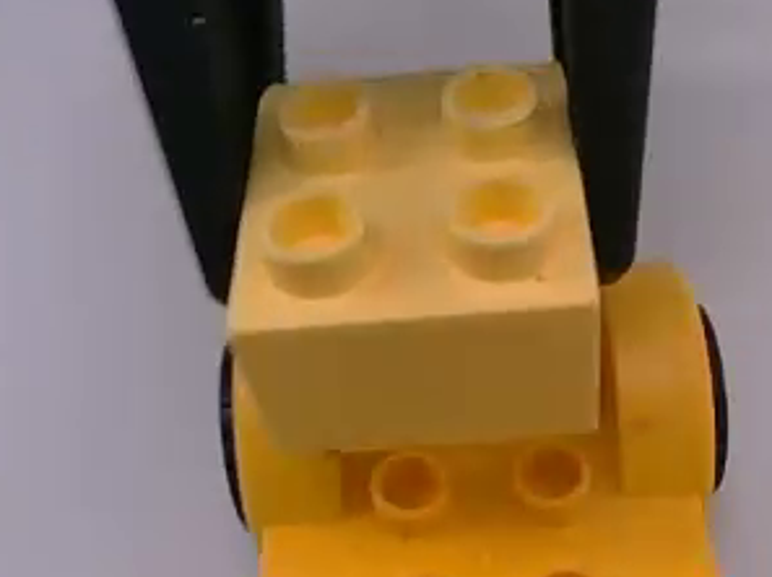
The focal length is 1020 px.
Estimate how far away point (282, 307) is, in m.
0.09
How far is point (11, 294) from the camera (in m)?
0.17
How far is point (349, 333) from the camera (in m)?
0.09
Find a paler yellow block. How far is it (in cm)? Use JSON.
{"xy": [417, 282], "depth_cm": 9.1}
